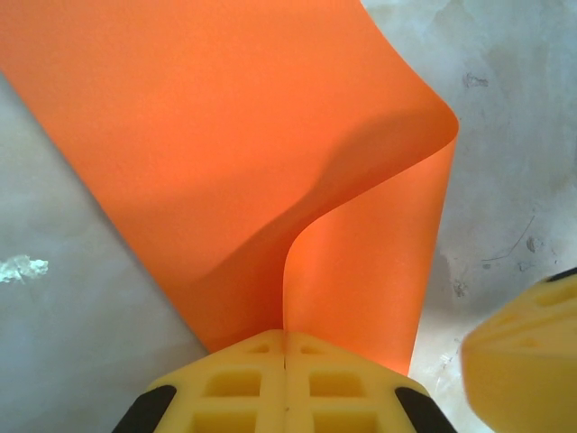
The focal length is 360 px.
Operator: Quick one: depth of the sheet seen at (243,136)?
Robot: 9.3 cm
Operator: Quick one: depth of the point at (75,166)?
Robot: 7.7 cm
Operator: Quick one: depth of the point at (505,50)?
Robot: 14.3 cm
Operator: Quick one: depth of the point at (191,383)?
Robot: 6.4 cm
Operator: Quick one: depth of the point at (523,391)?
Robot: 7.3 cm
Operator: Quick one: depth of the point at (397,100)?
Robot: 11.6 cm
Operator: Along the viewing direction, how far away is the point at (511,202)?
Robot: 14.1 cm
